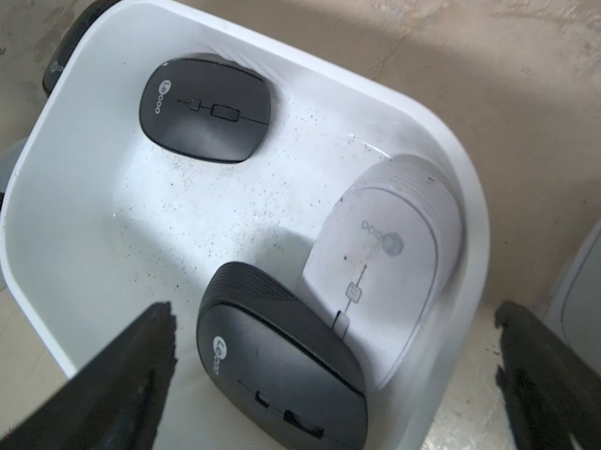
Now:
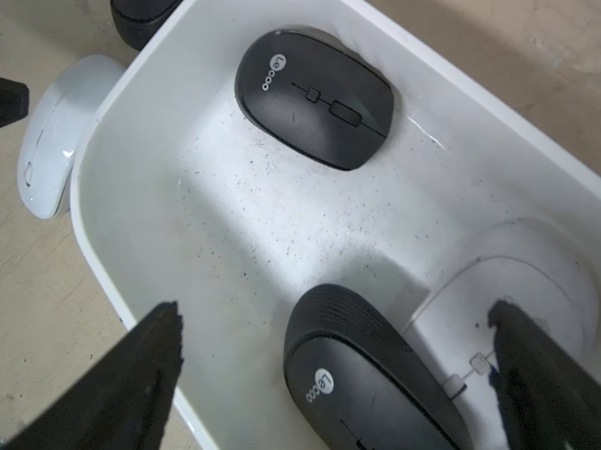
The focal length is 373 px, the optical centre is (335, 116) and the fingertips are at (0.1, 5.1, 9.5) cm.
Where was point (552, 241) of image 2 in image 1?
[411, 167]
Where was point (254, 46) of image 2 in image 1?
[149, 81]
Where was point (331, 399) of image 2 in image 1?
[228, 363]
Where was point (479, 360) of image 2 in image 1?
[352, 289]
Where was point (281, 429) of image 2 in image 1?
[202, 411]
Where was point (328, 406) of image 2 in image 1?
[227, 370]
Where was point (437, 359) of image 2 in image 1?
[323, 302]
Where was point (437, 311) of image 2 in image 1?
[318, 258]
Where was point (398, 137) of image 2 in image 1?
[282, 122]
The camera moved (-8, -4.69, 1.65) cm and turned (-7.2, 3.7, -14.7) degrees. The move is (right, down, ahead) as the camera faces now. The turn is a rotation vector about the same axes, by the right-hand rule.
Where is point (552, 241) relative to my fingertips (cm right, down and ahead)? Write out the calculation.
Match in image 1: (411, 167)
Lens distortion: small
Without the rotation = (411, 167) rotated by (7.2, -3.7, 14.7) degrees = (377, 134)
Disparity in x = 377 - 552 = -175 px
Pixels from centre = 377 - 335 = 42 px
Depth = (focal length * move right - pixels from centre * move ahead) / disparity = (373 * (-8) - 42 * 1.65) / (-175) = (-2984 - 69.3) / (-175) = -3053.3 / (-175) = 17.4 cm
Right of the camera ~ 10.2 cm
Down from the camera ~ 5.5 cm
From the fingertips = (right, down, depth) - fingertips = (10.2, 5.5, 17.4) - (0.1, 5.1, 9.5) = (10.1, 0.4, 7.9) cm
If I closed now, would that point be between the fingertips? no
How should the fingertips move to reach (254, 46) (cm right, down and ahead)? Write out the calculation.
Match in image 1: (149, 81)
Lens distortion: small
Without the rotation = (149, 81) rotated by (7.2, -3.7, 14.7) degrees = (135, -21)
Disparity in x = 135 - 254 = -119 px
Pixels from centre = 135 - 335 = -200 px
Depth = (focal length * move right - pixels from centre * move ahead) / disparity = (373 * (-8) - (-200) * 1.65) / (-119) = (-2984 - (-330)) / (-119) = -2654 / (-119) = 22.3 cm
Right of the camera ~ -4.8 cm
Down from the camera ~ -3.9 cm
From the fingertips = (right, down, depth) - fingertips = (-4.8, -3.9, 22.3) - (0.1, 5.1, 9.5) = (-4.9, -9.0, 12.8) cm
If I closed now, would that point be between the fingertips? no
